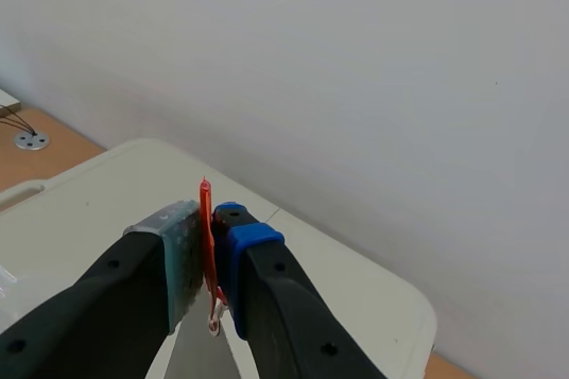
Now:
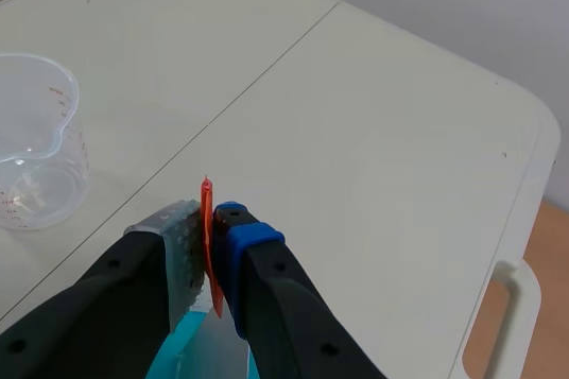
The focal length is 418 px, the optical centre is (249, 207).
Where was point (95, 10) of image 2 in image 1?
[92, 212]
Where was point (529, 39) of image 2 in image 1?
[419, 238]
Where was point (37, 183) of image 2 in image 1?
hidden
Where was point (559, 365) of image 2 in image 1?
out of view
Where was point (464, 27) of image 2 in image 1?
[374, 224]
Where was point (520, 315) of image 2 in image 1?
out of view
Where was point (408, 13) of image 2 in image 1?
[333, 209]
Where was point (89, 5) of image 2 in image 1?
[88, 208]
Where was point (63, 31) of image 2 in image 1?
[66, 230]
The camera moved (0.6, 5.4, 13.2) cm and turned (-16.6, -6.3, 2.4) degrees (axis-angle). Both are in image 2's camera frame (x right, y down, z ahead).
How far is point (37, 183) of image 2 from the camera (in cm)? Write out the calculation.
In image 1: hidden, so can't triangulate
Estimated depth ≈ 24.8 cm
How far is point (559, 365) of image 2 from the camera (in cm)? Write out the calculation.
In image 1: out of view, so can't triangulate
Estimated depth ≈ 53.1 cm
